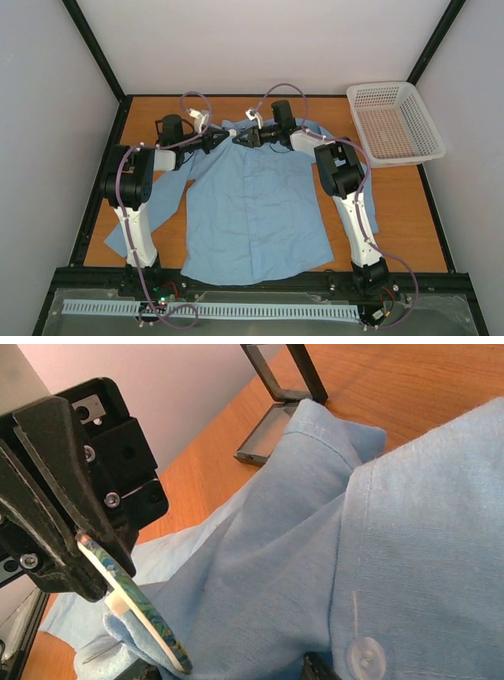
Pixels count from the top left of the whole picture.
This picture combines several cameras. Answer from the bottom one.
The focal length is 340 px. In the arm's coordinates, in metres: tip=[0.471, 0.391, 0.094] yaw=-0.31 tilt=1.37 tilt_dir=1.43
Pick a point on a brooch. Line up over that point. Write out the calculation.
Brooch: pixel (136, 607)
Where the gripper would land: (232, 664)
Error right in the image: about 0.005 m, after correcting for the viewing angle (in raw pixels, the point is left of the landing spot)
Error up in the image: about -0.004 m
Image right, in the arm's axes = (cos(yaw), sin(yaw)) = (cos(-0.31), sin(-0.31)) = (0.952, -0.305)
Image up, in the arm's axes = (-sin(yaw), cos(yaw)) = (0.305, 0.952)
Move = error right * image right + error up * image up = 0.005 * (0.952, -0.305) + (-0.004) * (0.305, 0.952) = (0.004, -0.005) m
New position = tip + move = (0.471, 0.391) + (0.004, -0.005) = (0.475, 0.386) m
Distance to move = sqrt(0.004^2 + (-0.005)^2) = 0.006 m
Lined up to begin with (within 0.02 m)? 0.006 < 0.02, so yes
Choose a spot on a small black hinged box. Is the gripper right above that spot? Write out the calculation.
Small black hinged box: pixel (283, 409)
Where the gripper would land: (232, 664)
Error right in the image: about 0.017 m
Error up in the image: about 0.282 m
Image right, in the arm's axes = (cos(yaw), sin(yaw)) = (cos(-0.31), sin(-0.31)) = (0.952, -0.305)
Image up, in the arm's axes = (-sin(yaw), cos(yaw)) = (0.305, 0.952)
Move = error right * image right + error up * image up = 0.017 * (0.952, -0.305) + 0.282 * (0.305, 0.952) = (0.102, 0.263) m
New position = tip + move = (0.471, 0.391) + (0.102, 0.263) = (0.573, 0.654) m
Distance to move = sqrt(0.102^2 + 0.263^2) = 0.282 m
Lined up (within 0.02 m)? 0.282 >= 0.02, so no
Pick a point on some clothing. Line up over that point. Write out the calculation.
Clothing: pixel (279, 577)
Where the gripper would land: (232, 664)
Error right in the image: about 0.022 m
Error up in the image: about 0.017 m
Image right, in the arm's axes = (cos(yaw), sin(yaw)) = (cos(-0.31), sin(-0.31)) = (0.952, -0.305)
Image up, in the arm's axes = (-sin(yaw), cos(yaw)) = (0.305, 0.952)
Move = error right * image right + error up * image up = 0.022 * (0.952, -0.305) + 0.017 * (0.305, 0.952) = (0.026, 0.009) m
New position = tip + move = (0.471, 0.391) + (0.026, 0.009) = (0.497, 0.400) m
Distance to move = sqrt(0.026^2 + 0.009^2) = 0.028 m
Lined up to begin with (within 0.02 m)? 0.028 >= 0.02, so no
